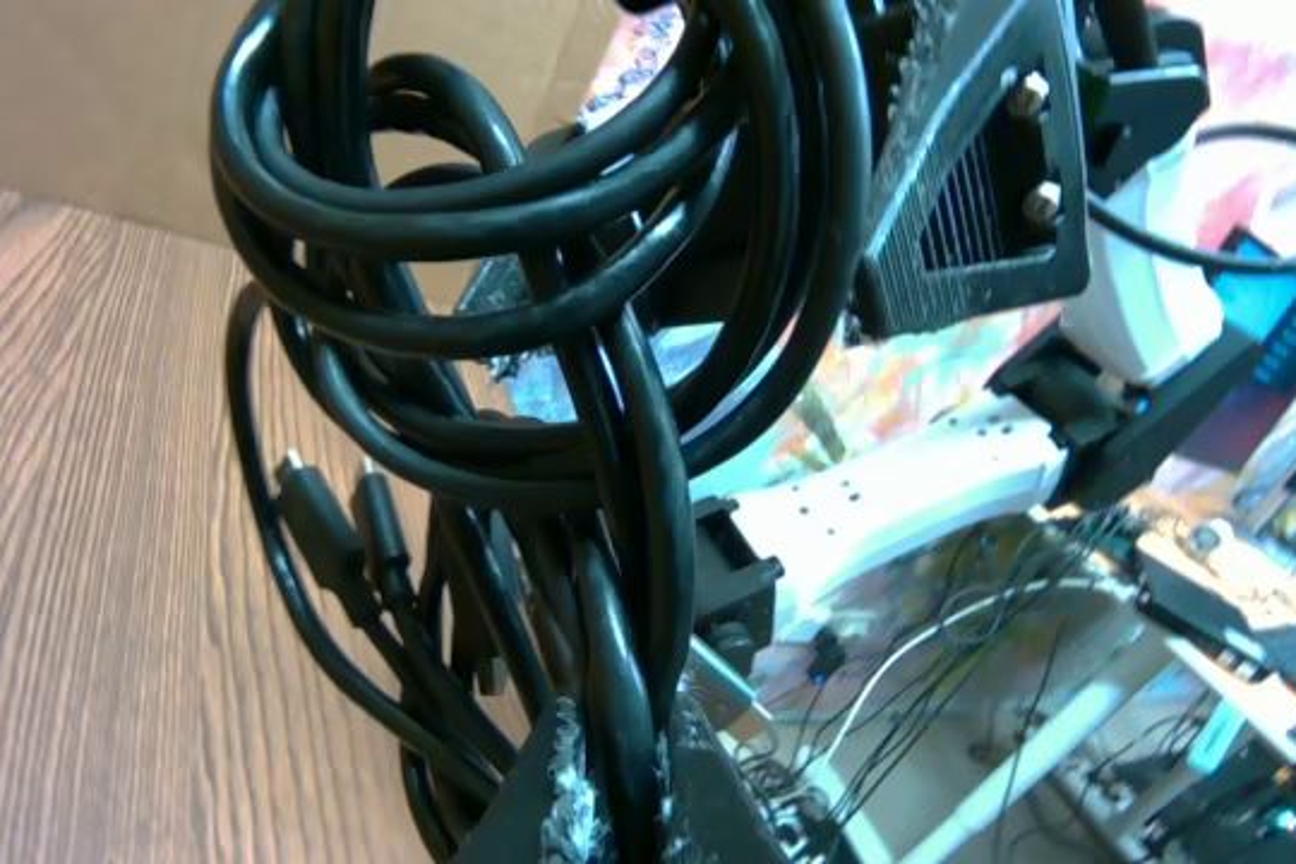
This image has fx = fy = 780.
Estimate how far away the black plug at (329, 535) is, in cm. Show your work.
True size ≈ 1.2 cm
Edge pixels: (300, 552), (350, 525)
Size in the image = √((350 - 300)² + (552 - 525)²) = 57 px
Depth = focal length × true size / size in the image = 780 × 1.2 / 57 = 16.4 cm
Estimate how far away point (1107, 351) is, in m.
0.412
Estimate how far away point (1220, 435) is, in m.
1.467
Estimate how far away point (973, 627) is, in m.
1.342
